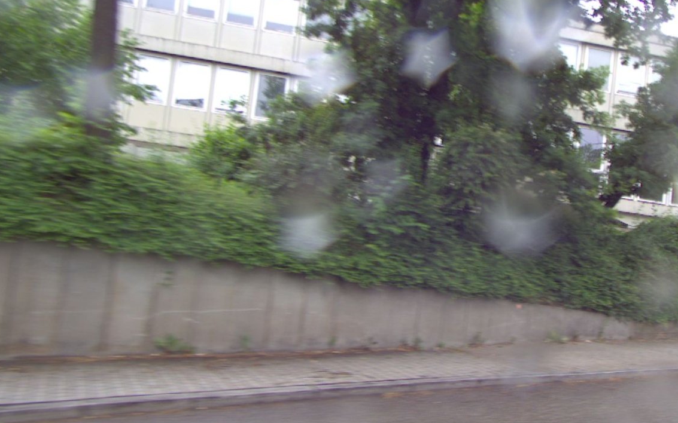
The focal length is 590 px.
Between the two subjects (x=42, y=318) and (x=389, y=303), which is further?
(x=389, y=303)

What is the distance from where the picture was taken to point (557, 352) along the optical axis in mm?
8934

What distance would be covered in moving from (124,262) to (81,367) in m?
1.34

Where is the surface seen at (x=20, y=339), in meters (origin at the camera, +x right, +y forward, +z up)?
(-3.60, 7.22, -1.43)

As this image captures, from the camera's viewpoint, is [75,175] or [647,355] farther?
[647,355]

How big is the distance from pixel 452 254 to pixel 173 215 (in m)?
4.52

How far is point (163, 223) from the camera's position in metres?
8.05

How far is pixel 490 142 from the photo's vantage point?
9930 millimetres

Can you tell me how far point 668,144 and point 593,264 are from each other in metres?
3.08

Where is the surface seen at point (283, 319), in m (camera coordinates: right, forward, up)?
(-0.77, 8.39, -1.48)

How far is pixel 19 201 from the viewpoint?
7.37 meters

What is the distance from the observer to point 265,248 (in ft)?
27.5

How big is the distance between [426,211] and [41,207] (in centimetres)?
533

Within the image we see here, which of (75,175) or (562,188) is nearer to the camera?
(75,175)

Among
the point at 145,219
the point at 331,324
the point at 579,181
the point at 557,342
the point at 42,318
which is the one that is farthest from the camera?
the point at 579,181

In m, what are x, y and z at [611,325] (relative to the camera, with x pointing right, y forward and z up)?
(5.62, 11.43, -2.24)

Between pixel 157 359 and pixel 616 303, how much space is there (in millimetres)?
8933

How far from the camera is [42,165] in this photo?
7824 millimetres

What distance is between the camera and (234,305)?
814cm

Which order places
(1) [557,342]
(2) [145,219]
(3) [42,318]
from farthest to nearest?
(1) [557,342], (2) [145,219], (3) [42,318]

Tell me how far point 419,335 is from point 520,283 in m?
2.44

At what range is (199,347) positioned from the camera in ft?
26.1

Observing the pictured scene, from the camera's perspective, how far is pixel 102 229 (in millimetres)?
7682
